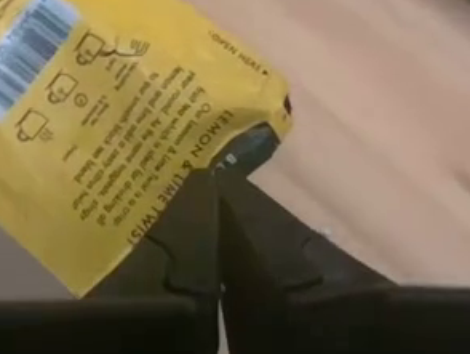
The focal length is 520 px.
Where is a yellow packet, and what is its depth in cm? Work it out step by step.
Location: (90, 95)
Edge pixels: (6, 227), (186, 5)
Span in pixels = sqrt((186 - 6)**2 + (227 - 5)**2) = 286 px
Physical span ~ 6.4 cm
Distance = focal length * physical span / span in pixels = 520 * 6.4 / 286 = 11.6 cm
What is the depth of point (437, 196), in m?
0.20
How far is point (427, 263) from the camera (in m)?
0.19
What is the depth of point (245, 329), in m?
0.08
